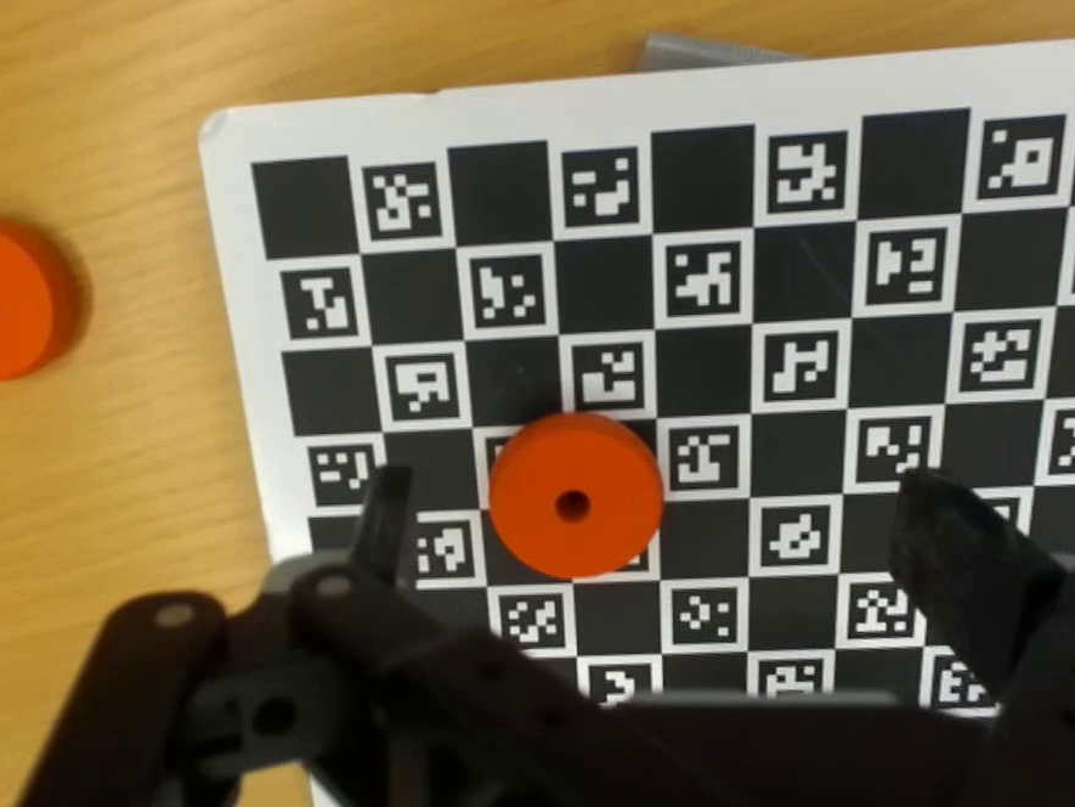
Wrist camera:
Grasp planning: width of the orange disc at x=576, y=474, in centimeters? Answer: My estimate is 3.7 cm.
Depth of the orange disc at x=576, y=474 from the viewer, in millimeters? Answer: It's roughly 188 mm from the lens.
